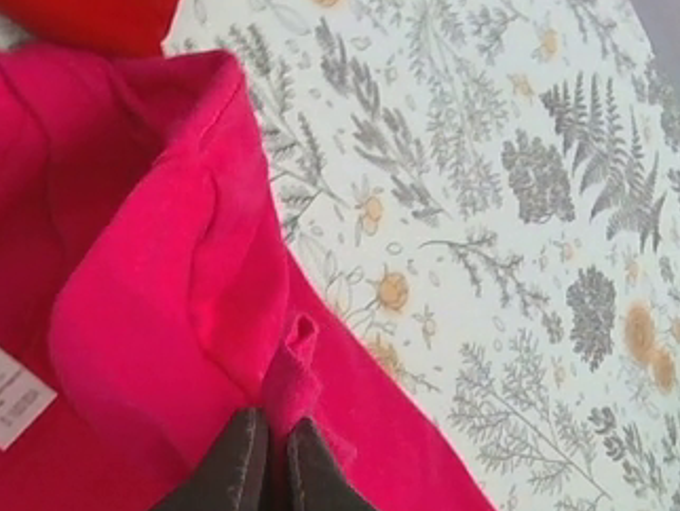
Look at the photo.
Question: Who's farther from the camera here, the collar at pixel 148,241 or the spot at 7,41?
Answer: The spot at 7,41, it's more distant.

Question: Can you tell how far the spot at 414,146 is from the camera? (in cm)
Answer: Roughly 40.4 cm from the viewpoint.

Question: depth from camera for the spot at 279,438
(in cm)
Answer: Approximately 13.0 cm.

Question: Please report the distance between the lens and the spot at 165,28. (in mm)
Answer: 281 mm or so.

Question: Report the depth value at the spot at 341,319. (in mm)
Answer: About 355 mm from the camera.

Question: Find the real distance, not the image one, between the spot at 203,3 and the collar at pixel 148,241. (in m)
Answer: Somewhere around 0.167 m.

